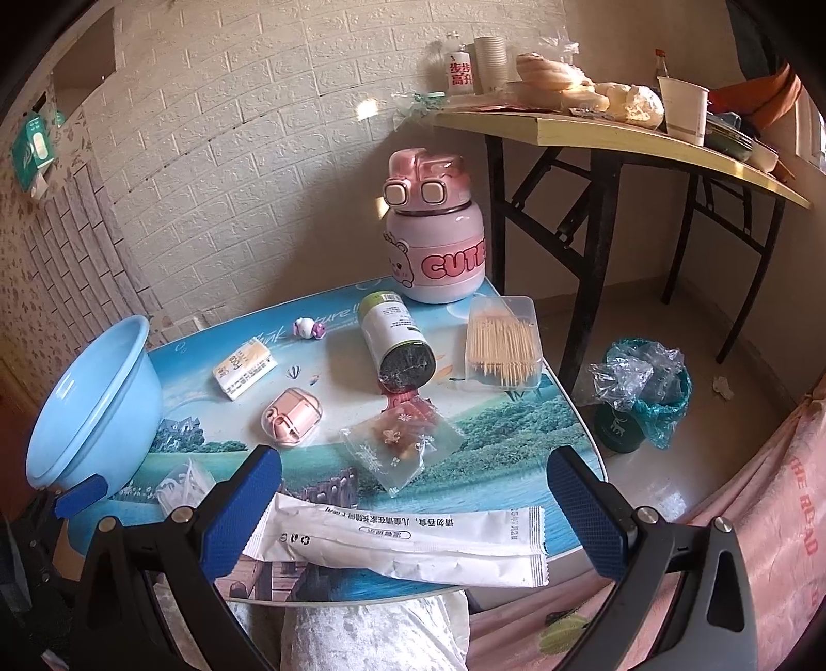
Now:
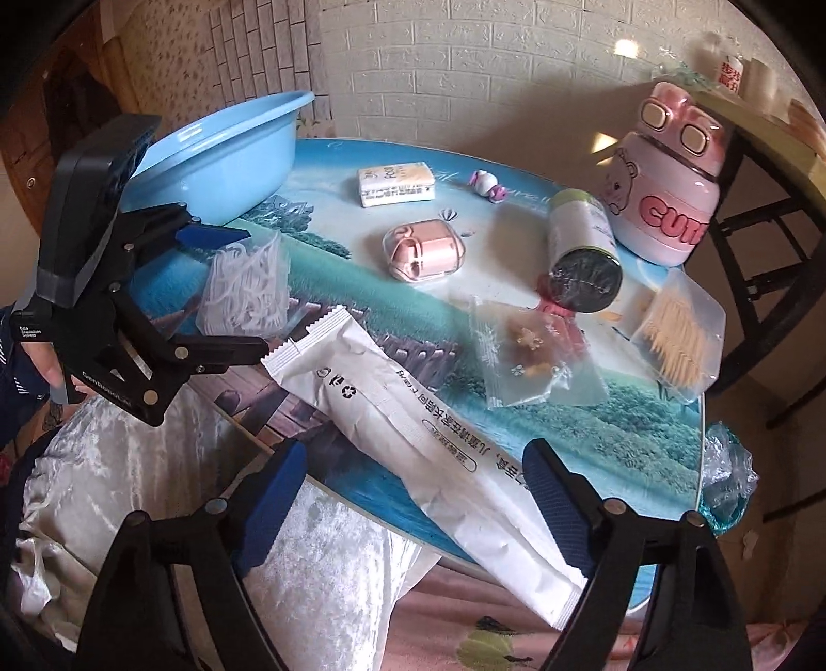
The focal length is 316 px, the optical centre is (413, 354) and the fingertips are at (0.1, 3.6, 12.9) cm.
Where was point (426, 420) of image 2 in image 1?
[361, 527]
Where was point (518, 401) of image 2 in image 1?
[407, 480]
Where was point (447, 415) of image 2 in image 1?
[372, 516]
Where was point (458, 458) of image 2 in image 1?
[395, 536]
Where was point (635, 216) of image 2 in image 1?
[423, 280]
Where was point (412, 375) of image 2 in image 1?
[336, 506]
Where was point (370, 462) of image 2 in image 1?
[347, 570]
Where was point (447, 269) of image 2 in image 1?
[314, 421]
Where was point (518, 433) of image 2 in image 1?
[424, 497]
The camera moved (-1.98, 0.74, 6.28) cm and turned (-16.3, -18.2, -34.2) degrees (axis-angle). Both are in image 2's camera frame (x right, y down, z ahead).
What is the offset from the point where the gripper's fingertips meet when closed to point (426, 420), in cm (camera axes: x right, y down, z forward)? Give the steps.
Same point in image 1: (361, 527)
Lens distortion: too large to triangulate
Depth ≈ 13.2 cm
Right of the camera = (x − centre x) × depth / focal length = (426 − 413) × 13.2 / 316 = 0.5 cm
Down from the camera = (y − centre y) × depth / focal length = (420 − 354) × 13.2 / 316 = 2.8 cm
Offset = (right, down, depth) − fingertips = (0.5, 2.8, 13.2) − (0.1, 3.6, 12.9) = (0.4, -0.8, 0.3) cm
Between the fingers? yes
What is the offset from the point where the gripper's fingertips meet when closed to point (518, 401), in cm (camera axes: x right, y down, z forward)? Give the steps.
Same point in image 1: (407, 480)
Lens distortion: too large to triangulate
Depth ≈ 13.1 cm
Right of the camera ≈ 4.5 cm
Down from the camera ≈ 2.1 cm
Offset = (right, down, depth) − fingertips = (4.5, 2.1, 13.1) − (0.1, 3.6, 12.9) = (4.4, -1.5, 0.2) cm
Between the fingers? maybe
